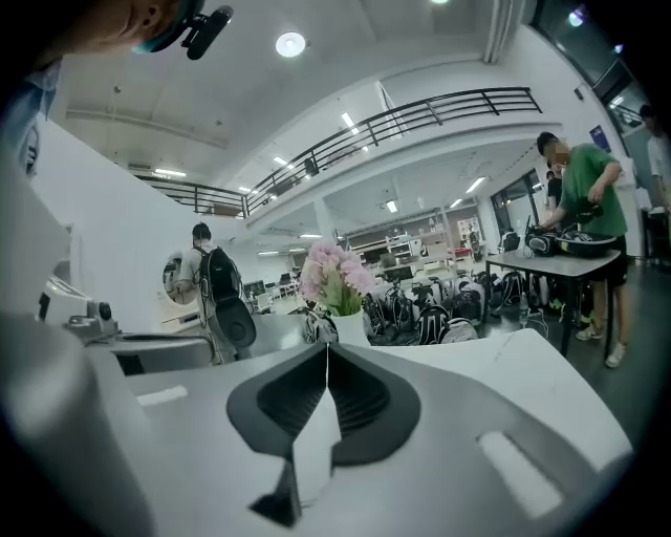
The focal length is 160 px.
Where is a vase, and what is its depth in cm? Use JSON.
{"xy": [352, 330], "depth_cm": 26.5}
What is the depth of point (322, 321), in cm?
180.0
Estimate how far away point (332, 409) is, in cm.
25.8
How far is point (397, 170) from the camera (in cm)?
244.2
